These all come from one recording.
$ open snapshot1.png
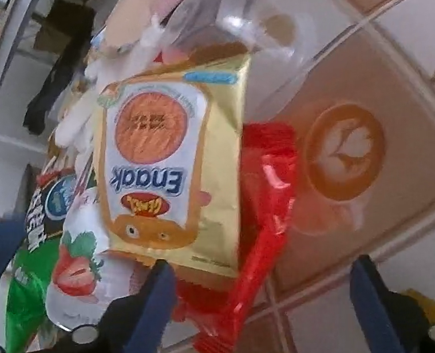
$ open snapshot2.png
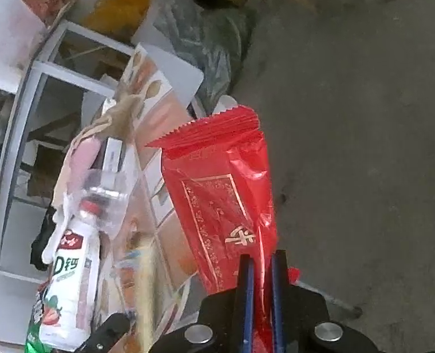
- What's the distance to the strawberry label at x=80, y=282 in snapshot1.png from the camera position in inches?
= 7.0
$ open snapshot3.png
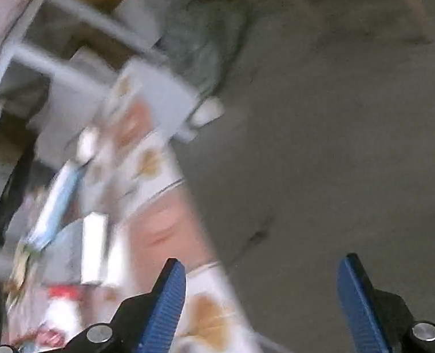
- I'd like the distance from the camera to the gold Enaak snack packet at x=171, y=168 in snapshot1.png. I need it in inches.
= 5.9
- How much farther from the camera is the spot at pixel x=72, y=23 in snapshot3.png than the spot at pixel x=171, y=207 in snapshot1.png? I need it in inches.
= 53.3
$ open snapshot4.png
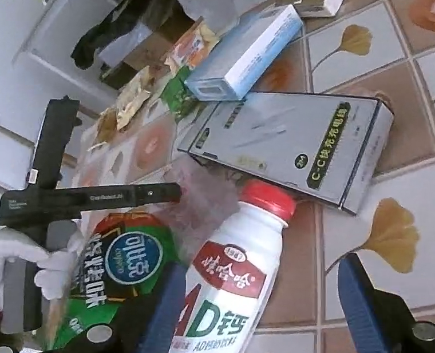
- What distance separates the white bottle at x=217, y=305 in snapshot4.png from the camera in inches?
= 8.4
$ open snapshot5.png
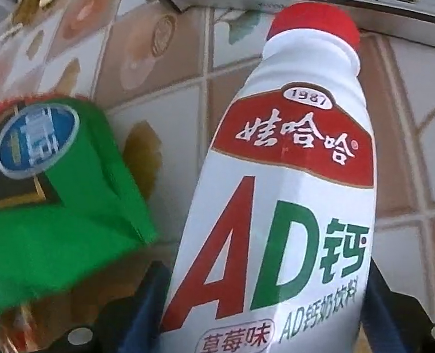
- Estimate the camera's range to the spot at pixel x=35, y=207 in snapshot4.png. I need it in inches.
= 10.4
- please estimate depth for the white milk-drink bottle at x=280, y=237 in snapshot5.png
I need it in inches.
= 3.4
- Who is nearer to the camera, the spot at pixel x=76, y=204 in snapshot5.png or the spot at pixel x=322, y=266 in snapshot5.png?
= spot at pixel x=322, y=266 in snapshot5.png
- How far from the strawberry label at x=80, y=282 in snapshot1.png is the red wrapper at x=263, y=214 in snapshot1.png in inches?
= 4.4
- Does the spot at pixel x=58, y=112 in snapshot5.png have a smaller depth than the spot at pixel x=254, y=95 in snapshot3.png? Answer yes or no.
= Yes.
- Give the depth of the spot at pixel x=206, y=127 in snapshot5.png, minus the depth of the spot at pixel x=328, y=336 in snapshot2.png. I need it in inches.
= 4.5
